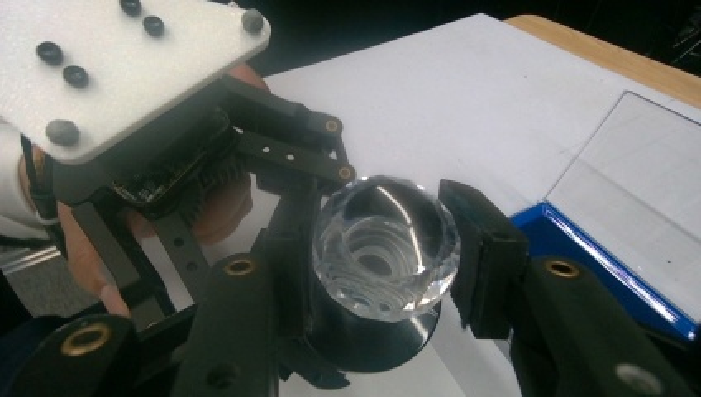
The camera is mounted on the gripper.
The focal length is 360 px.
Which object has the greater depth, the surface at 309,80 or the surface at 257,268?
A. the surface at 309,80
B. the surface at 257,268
A.

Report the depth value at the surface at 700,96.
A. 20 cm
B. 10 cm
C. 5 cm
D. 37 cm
D.

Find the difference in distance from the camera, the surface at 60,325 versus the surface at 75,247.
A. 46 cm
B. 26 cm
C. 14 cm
C.

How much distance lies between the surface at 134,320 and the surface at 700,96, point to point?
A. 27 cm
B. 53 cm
B.

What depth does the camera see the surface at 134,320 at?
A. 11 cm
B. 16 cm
A.

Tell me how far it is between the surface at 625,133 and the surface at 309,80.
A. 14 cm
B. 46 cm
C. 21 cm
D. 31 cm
D.

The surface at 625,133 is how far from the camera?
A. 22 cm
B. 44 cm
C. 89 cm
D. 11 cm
A.

